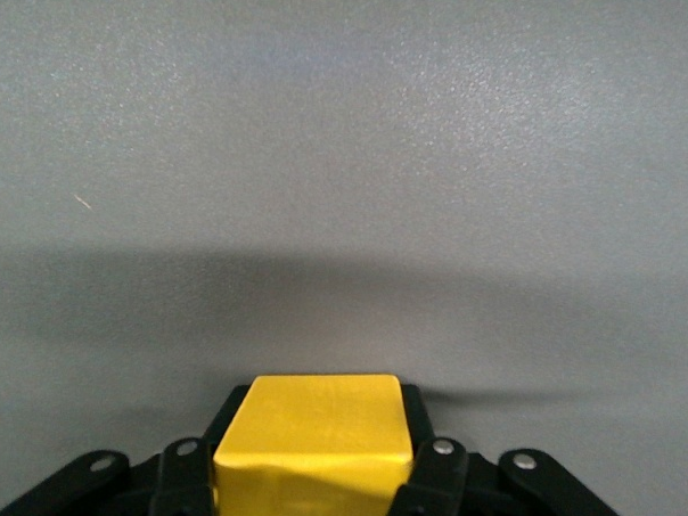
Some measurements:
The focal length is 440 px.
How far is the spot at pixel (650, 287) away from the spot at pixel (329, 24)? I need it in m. 0.135 meters.
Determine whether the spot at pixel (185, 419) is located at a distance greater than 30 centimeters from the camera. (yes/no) No.
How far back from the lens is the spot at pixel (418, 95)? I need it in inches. 5.4 inches.
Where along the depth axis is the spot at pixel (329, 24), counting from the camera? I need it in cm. 13.6 centimeters.
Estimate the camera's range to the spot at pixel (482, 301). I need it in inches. 5.7 inches.
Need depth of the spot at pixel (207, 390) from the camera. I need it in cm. 14.9 centimeters.
